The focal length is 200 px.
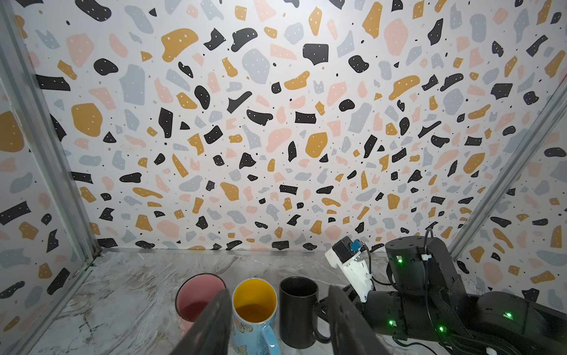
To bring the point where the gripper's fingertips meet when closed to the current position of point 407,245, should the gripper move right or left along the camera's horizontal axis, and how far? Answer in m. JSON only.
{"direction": "right", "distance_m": 0.176}

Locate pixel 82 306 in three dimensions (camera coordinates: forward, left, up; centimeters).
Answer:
(42.1, 41.9, -23.6)

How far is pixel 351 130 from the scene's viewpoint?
1.667 feet

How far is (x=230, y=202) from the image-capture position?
0.555m

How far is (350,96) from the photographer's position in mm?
470

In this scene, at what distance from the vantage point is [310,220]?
24.64 inches

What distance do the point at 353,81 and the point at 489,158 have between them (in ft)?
1.669

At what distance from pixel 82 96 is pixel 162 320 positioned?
1.485 ft

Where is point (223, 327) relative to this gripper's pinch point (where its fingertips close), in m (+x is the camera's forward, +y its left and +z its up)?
(-0.012, 0.022, -0.003)

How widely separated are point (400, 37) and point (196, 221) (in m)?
0.647

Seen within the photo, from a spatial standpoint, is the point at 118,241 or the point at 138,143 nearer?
the point at 138,143

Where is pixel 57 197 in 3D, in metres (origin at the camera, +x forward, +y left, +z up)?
(0.445, 0.498, -0.022)

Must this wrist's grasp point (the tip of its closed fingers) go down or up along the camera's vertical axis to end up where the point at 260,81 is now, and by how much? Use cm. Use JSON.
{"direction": "up", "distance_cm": 26.2}

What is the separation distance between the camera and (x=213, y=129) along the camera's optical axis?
0.457 metres

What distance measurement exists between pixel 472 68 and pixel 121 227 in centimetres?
96.9

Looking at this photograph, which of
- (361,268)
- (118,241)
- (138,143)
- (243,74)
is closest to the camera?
(361,268)

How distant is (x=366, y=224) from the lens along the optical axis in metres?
0.663

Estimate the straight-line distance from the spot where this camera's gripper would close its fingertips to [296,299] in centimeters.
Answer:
33.5

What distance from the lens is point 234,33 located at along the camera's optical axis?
383 millimetres

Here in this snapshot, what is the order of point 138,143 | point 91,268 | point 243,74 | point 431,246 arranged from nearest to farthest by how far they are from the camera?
point 431,246 < point 243,74 < point 138,143 < point 91,268

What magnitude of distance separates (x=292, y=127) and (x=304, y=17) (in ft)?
0.658

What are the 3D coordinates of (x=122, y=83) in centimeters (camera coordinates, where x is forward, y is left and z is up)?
(39.1, 30.8, 19.0)

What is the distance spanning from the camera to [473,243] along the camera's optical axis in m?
0.712

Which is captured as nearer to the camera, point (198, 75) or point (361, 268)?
point (361, 268)

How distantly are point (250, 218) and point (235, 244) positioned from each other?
0.338 ft

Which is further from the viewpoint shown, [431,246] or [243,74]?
[243,74]

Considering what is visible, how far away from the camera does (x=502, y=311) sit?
0.220 meters
